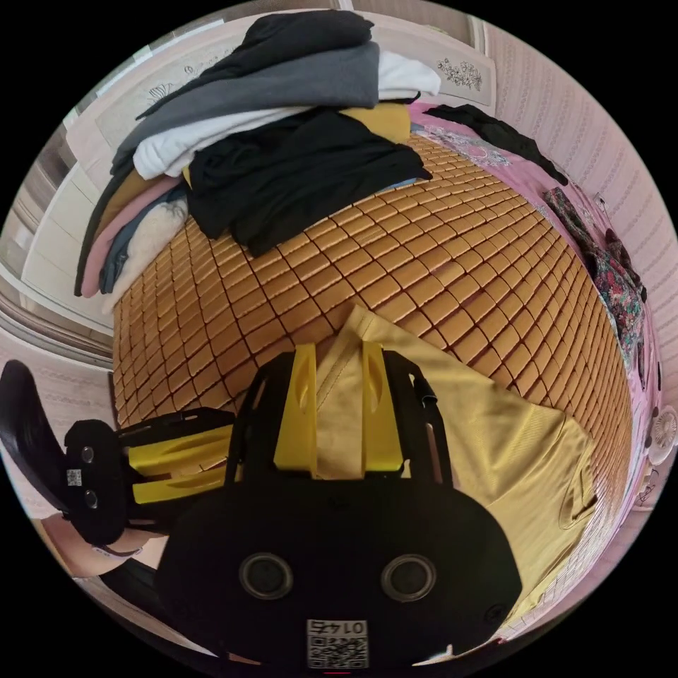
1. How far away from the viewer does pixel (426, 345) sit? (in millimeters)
Pixel (426, 345) lies at roughly 144 millimeters from the camera.
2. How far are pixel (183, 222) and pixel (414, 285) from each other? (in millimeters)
The actual distance between pixel (183, 222) and pixel (414, 285) is close to 367 millimeters.
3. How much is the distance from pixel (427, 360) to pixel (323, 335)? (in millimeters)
The 3D distance between pixel (427, 360) and pixel (323, 335) comes to 82 millimeters.
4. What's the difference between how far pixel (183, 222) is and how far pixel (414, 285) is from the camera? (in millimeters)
The extra depth of pixel (183, 222) over pixel (414, 285) is 77 millimeters.
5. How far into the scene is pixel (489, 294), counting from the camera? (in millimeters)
The depth of pixel (489, 294) is 150 millimeters.
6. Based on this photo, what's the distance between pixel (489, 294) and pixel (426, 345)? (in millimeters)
The distance from pixel (489, 294) to pixel (426, 345) is 89 millimeters.
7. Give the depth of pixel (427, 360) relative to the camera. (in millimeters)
From the viewpoint of this photo, pixel (427, 360) is 141 millimeters away.
